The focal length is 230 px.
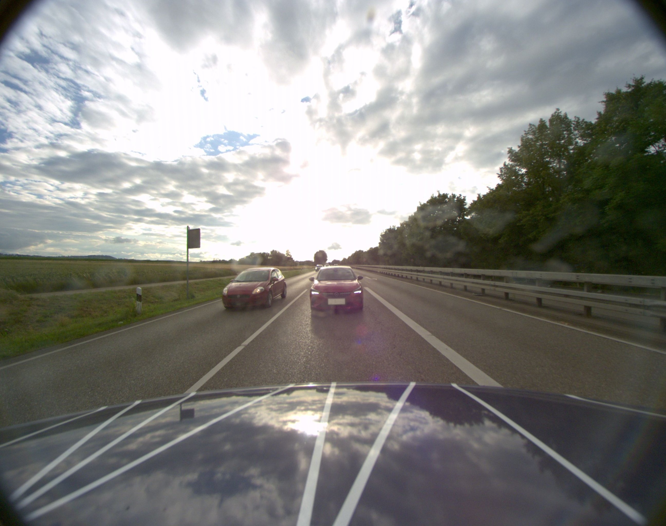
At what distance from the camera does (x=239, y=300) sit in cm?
782

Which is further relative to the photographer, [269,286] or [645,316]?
[269,286]

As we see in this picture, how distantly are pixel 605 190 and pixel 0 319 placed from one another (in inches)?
1024

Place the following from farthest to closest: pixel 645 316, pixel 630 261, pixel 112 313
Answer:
pixel 630 261
pixel 112 313
pixel 645 316

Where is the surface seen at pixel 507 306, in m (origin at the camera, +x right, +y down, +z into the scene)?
(5.66, 1.34, 7.65)

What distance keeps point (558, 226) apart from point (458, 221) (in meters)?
22.1

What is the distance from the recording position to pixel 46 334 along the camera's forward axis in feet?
22.0

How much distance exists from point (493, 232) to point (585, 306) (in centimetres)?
1844

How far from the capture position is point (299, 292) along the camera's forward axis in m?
13.8

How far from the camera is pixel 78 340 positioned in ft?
18.2

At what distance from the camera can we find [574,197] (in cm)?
1502

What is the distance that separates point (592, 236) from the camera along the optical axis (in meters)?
15.6

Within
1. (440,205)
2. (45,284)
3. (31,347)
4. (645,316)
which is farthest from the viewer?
(440,205)

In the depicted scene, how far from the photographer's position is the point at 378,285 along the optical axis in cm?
1685

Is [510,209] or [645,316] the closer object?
[645,316]

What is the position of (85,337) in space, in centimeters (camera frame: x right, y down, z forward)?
(-647, 186, 607)

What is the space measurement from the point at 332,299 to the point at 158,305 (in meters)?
9.94

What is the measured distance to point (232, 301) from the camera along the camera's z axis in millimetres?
7810

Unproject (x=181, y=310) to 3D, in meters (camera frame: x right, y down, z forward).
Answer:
(-6.01, 1.77, 9.17)

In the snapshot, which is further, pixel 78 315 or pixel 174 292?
pixel 174 292

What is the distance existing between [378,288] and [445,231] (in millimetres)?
25787

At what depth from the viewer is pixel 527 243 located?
21.6 m

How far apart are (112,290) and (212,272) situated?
45.2ft
